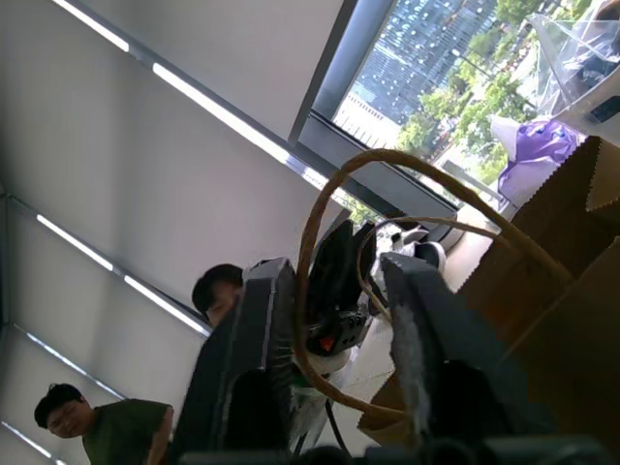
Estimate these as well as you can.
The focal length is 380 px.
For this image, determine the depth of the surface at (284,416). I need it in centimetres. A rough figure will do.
Roughly 7 cm.
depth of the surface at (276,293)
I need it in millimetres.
Roughly 83 mm.
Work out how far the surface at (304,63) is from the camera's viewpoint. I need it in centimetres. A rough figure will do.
Roughly 104 cm.
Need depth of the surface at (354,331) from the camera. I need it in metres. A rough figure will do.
Roughly 0.31 m.
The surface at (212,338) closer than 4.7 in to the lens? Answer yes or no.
Yes.
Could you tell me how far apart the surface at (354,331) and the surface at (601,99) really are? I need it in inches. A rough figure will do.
Roughly 14 in.
